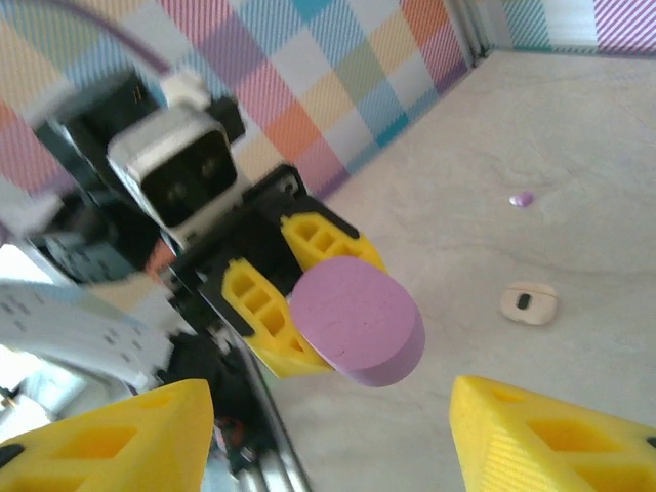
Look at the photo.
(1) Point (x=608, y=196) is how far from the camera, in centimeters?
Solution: 46.4 cm
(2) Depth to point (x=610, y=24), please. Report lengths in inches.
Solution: 23.5 in
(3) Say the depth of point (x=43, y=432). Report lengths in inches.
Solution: 2.7 in
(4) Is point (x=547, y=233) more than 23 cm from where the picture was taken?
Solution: yes
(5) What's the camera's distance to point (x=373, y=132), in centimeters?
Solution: 84.5 cm
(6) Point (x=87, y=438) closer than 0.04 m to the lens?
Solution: no
